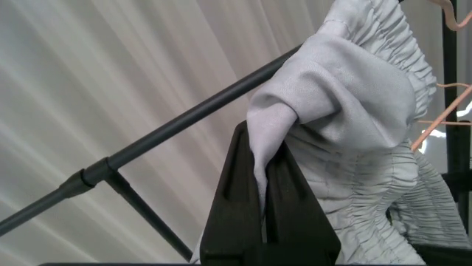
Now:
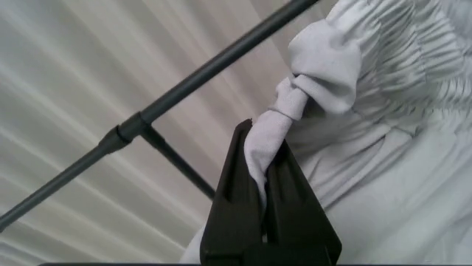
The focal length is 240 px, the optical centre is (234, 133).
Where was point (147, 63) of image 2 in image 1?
[119, 98]
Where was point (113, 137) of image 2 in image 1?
[76, 181]
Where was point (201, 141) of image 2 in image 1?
[167, 178]
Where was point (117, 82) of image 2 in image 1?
[85, 114]
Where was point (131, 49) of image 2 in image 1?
[104, 84]
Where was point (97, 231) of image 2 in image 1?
out of view
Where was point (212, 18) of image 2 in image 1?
[187, 64]
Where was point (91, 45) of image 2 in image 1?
[63, 77]
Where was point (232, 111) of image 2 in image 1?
[200, 150]
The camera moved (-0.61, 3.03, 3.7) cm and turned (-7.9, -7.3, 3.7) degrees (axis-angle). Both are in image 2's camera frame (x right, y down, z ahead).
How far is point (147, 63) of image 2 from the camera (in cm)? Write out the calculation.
Same point in image 1: (119, 98)
Lens distortion: small
Corrected for the turn = (119, 98) rotated by (7.9, 7.3, -3.7) degrees = (149, 72)
Disparity in y = 72 − 63 = 9 px, too small to triangulate
Depth by eye ≈ 91.4 cm
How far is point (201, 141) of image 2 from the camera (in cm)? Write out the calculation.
Same point in image 1: (167, 178)
Lens distortion: small
Corrected for the turn = (167, 178) rotated by (7.9, 7.3, -3.7) degrees = (202, 147)
Disparity in y = 147 − 141 = 6 px, too small to triangulate
Depth by eye ≈ 113.7 cm
